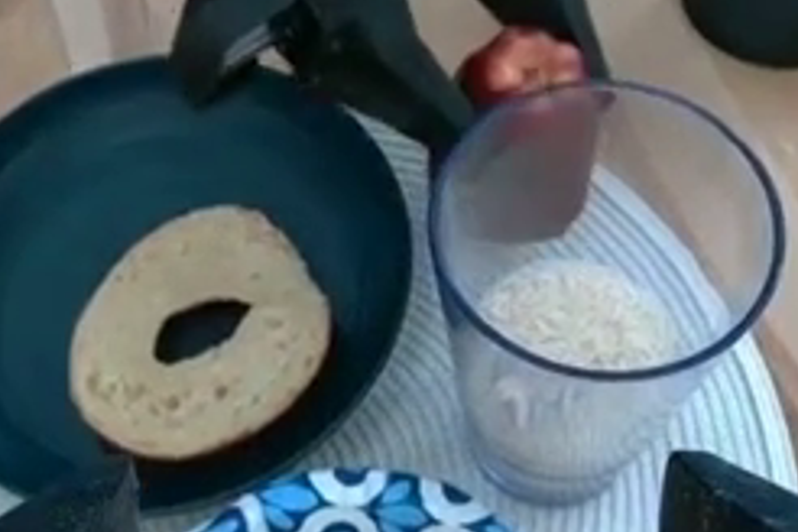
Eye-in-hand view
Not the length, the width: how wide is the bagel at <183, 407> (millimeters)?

98 millimeters wide.

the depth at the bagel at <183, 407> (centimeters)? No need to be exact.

Looks like 38 centimeters.

